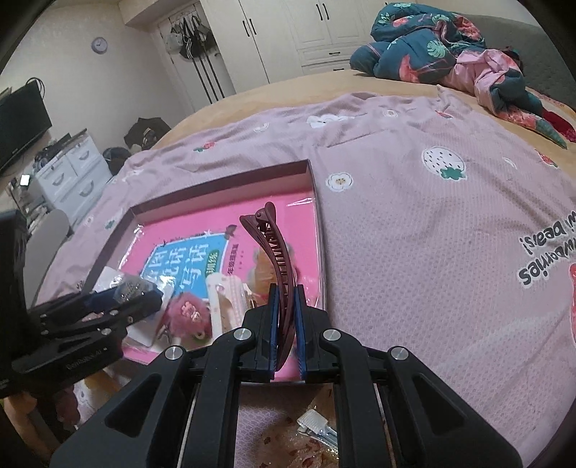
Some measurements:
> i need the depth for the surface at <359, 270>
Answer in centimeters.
16.9 centimeters.
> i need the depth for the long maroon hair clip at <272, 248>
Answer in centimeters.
12.4 centimeters.
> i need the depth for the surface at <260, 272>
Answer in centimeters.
15.7 centimeters.
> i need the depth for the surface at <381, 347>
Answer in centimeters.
12.3 centimeters.
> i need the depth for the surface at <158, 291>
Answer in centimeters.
16.1 centimeters.
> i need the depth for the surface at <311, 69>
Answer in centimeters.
190.5 centimeters.
